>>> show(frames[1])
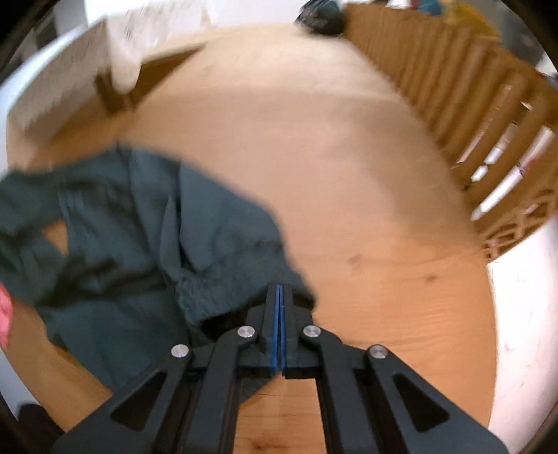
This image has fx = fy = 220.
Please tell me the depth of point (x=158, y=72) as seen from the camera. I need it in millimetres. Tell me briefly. It's about 494 millimeters away.
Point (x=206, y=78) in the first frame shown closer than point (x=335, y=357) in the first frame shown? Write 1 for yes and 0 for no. 0
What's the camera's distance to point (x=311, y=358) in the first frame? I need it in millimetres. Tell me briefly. 70 millimeters from the camera.
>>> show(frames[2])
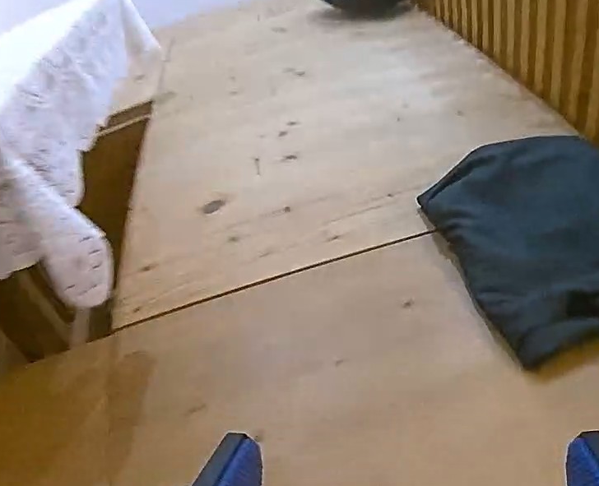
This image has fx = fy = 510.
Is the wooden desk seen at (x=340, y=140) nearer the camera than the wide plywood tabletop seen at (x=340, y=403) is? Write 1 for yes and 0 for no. 0
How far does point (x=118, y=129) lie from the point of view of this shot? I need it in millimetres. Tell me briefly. Its depth is about 861 millimeters.
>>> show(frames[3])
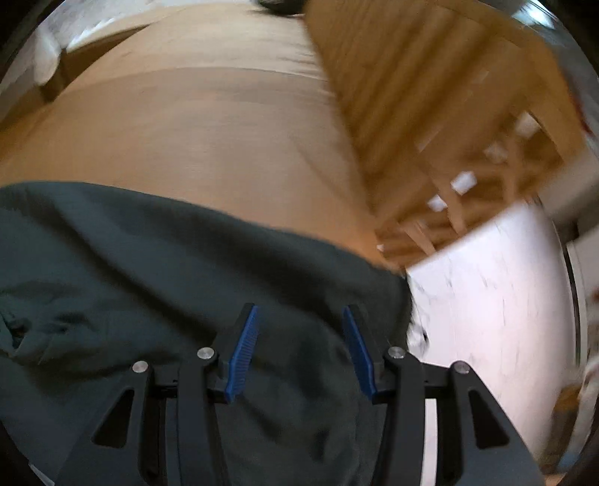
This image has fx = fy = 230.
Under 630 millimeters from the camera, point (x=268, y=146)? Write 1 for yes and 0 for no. 1
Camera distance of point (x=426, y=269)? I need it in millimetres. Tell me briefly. About 915 millimeters from the camera.
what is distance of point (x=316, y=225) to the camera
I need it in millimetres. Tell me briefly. Around 259 millimeters.
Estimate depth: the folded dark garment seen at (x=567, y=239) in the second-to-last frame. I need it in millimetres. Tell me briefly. About 426 millimeters.
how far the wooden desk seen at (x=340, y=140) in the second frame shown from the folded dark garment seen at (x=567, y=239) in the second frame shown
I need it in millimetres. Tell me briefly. ~361 millimeters
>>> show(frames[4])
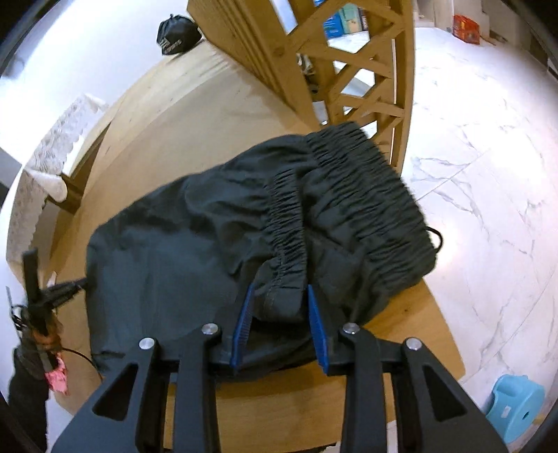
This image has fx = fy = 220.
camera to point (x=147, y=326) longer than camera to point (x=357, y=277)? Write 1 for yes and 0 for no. 1
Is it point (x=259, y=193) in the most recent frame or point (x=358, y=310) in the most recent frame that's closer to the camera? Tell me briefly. Point (x=358, y=310) in the most recent frame is closer to the camera.
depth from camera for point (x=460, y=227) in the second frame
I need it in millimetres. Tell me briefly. Close to 475 millimeters.
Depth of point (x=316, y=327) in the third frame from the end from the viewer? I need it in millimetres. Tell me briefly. Looks like 470 millimeters.
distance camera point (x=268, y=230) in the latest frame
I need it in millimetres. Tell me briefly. The camera is 136 millimeters from point (x=268, y=230) in the latest frame.
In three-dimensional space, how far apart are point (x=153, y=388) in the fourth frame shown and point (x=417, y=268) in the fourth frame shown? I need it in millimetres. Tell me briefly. It's about 141 millimeters.
